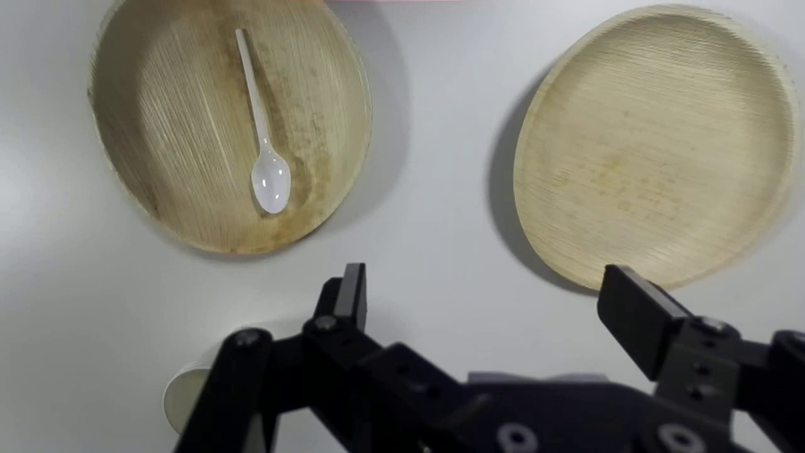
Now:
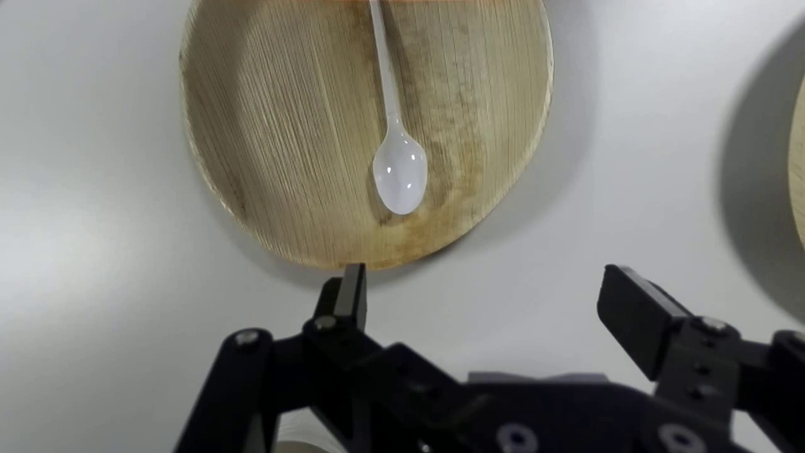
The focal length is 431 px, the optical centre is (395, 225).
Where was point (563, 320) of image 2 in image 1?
[392, 277]
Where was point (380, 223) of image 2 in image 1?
[261, 216]
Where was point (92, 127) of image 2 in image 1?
[18, 140]
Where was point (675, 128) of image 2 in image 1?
[461, 148]
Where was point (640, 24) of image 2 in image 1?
[438, 72]
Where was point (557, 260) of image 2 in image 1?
[387, 238]
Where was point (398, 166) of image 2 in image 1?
[271, 175]
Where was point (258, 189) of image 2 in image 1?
[167, 191]
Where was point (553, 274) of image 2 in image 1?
[384, 247]
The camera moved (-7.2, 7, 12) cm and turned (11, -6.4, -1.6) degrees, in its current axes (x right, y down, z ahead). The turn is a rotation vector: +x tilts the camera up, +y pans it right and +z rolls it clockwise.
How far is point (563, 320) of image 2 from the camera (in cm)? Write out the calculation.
Same point in image 1: (392, 277)
Lens distortion: small
Corrected for the turn = (392, 277) rotated by (-11, 6.4, 1.6) degrees = (439, 365)
Disparity in x = 439 - 563 = -124 px
Pixels from centre = 439 - 395 = 44 px
Depth = (focal length * move right - pixels from centre * move ahead) / disparity = (431 * (-7.2) - 44 * 12) / (-124) = (-3103.2 - 528) / (-124) = -3631.2 / (-124) = 29.3 cm
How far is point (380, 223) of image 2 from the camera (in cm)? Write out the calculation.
Same point in image 1: (261, 216)
Lens distortion: small
Corrected for the turn = (261, 216) rotated by (-11, 6.4, 1.6) degrees = (310, 296)
Disparity in y = 296 - 223 = 73 px
Pixels from centre = 296 - 225 = 71 px
Depth = (focal length * move down - pixels from centre * move ahead) / disparity = (431 * 7 - 71 * 12) / 73 = (3017 - 852) / 73 = 2165 / 73 = 29.7 cm
